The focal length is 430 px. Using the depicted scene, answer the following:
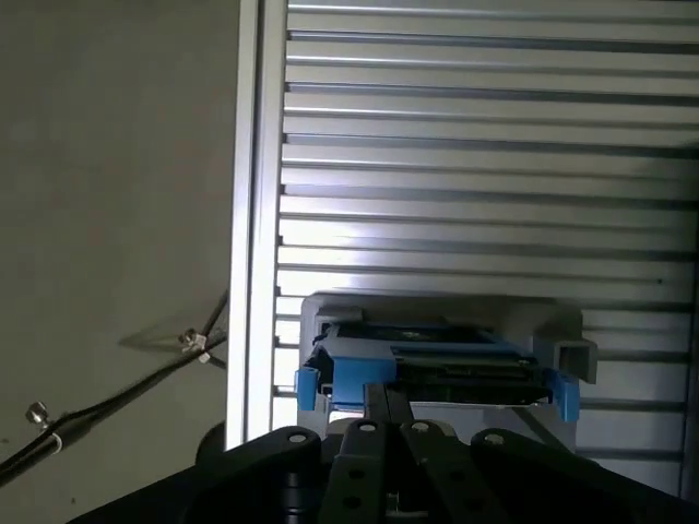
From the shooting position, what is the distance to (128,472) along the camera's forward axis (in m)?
1.169

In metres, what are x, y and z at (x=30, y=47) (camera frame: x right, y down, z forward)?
(-0.886, -0.613, 1.189)

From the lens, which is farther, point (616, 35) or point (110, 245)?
point (110, 245)

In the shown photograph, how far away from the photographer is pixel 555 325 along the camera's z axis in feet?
1.102

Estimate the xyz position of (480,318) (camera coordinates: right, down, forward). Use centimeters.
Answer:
(10.2, 3.9, 33.8)

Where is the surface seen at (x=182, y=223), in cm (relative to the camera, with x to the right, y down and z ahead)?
(-44.7, -12.0, 116.1)

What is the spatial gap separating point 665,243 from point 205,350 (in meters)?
1.052

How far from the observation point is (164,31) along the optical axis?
116.2 cm

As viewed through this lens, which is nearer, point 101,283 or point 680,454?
point 680,454

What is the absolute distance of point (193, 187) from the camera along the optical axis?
1.160 meters

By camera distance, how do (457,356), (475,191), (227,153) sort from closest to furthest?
(457,356)
(475,191)
(227,153)

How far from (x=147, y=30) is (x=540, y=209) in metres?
1.237

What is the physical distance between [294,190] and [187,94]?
997 millimetres

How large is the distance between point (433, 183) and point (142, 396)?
1.121 meters

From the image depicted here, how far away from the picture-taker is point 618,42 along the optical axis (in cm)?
33.7

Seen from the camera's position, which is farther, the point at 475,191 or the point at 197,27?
the point at 197,27

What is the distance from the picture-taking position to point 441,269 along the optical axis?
336mm

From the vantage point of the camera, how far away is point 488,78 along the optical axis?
0.336 meters

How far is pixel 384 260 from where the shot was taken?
1.104ft

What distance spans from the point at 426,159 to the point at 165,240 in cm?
99.5

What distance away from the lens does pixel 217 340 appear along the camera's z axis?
115.0 centimetres

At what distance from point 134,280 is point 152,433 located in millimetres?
421

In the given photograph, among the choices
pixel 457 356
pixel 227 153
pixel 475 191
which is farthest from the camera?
pixel 227 153
